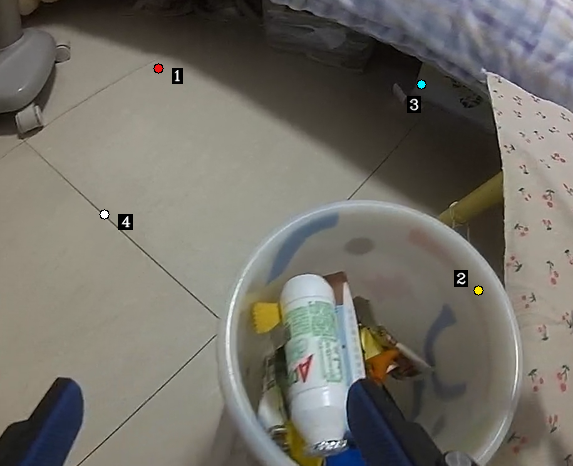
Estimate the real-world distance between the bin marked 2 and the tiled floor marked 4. 21.7 inches
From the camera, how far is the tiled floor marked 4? 22.8 inches
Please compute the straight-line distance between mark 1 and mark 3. 24.6 inches
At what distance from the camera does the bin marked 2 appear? 9.2 inches
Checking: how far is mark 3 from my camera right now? 33.6 inches
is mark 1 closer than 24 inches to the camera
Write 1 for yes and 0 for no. 0
